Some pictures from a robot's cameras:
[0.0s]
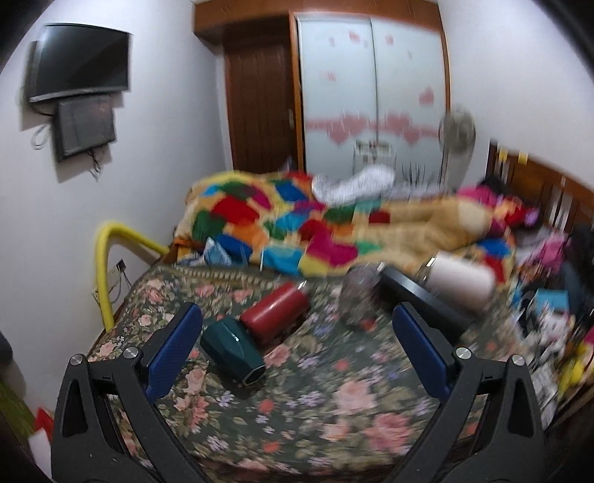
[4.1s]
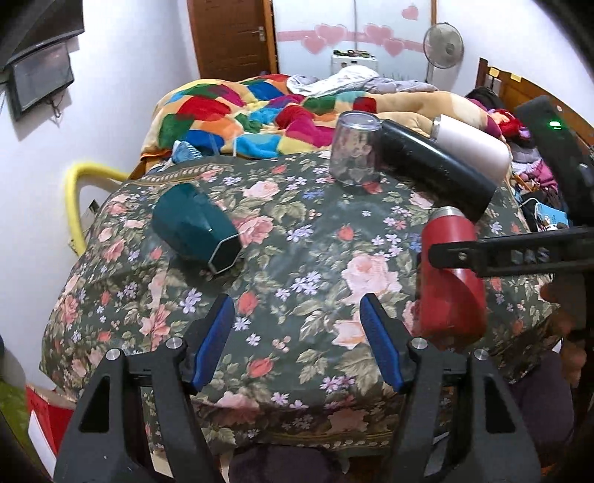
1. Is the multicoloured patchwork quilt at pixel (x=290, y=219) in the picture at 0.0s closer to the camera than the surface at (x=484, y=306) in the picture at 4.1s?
No
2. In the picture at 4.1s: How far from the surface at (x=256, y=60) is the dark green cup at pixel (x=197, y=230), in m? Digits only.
2.717
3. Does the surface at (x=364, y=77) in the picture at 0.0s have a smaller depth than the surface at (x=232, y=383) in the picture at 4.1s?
No
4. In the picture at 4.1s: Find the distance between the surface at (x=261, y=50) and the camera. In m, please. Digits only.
1.876
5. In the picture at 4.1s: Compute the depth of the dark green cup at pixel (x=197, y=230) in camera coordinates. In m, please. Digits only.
0.190
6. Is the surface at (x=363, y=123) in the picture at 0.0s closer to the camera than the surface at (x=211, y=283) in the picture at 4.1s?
No
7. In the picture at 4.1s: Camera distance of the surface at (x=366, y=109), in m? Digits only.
0.655
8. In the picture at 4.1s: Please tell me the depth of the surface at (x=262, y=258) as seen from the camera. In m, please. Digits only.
0.235
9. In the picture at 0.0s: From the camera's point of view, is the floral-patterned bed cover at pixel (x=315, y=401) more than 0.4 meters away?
No
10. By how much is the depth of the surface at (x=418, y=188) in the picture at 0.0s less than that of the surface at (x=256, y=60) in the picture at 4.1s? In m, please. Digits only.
1.125
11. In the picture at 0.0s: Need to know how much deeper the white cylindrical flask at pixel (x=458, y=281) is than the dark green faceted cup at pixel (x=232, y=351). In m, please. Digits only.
0.056
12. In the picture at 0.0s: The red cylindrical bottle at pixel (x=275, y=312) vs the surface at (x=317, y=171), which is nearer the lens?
red cylindrical bottle at pixel (x=275, y=312)
